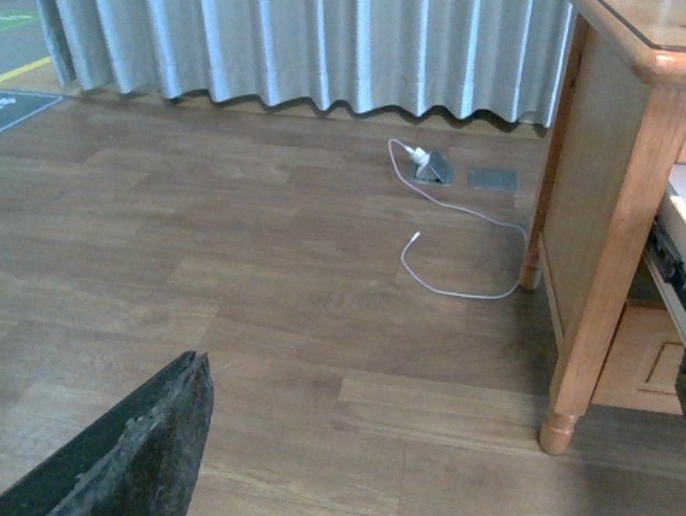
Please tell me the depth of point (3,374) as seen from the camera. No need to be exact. Somewhere near 86 centimetres.
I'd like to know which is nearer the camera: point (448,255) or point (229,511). Going with point (229,511).
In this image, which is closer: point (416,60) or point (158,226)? Point (158,226) is nearer the lens.
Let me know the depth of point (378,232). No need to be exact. Point (378,232) sits about 119 centimetres away.
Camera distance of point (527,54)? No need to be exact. Looks like 155 centimetres.
